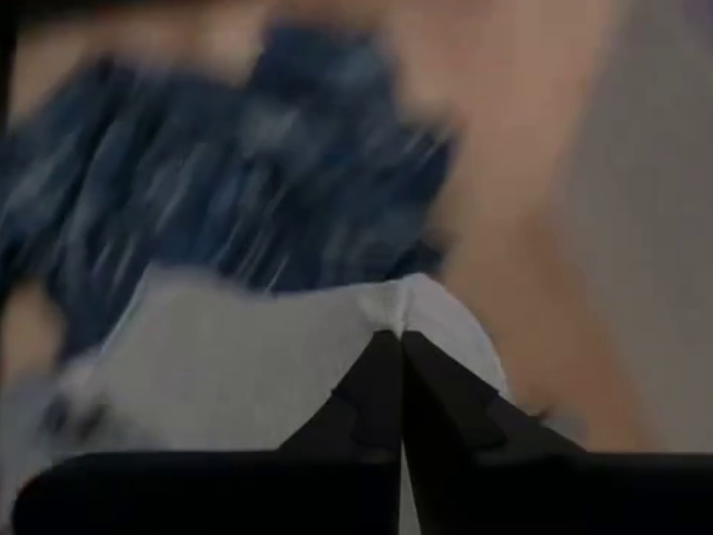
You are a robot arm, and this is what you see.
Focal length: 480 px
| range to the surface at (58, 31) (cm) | 52 |
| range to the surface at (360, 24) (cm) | 50 |
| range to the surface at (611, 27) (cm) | 48 |
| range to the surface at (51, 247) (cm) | 37 |
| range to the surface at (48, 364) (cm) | 37 |
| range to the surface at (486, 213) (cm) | 41 |
